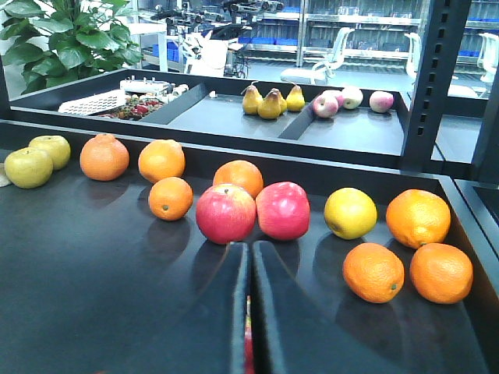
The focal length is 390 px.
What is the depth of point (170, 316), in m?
0.468
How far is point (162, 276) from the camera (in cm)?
53.7
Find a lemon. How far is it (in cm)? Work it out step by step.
Location: (351, 213)
Endpoints: (338, 189), (361, 235)
Span in pixels = √((361 − 338)² + (235 − 189)²) = 51 px
True span ≈ 8.1 cm
Depth = focal length × true span ÷ span in pixels = 390 × 8.1 ÷ 51 = 61.9 cm
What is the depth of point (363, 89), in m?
1.452
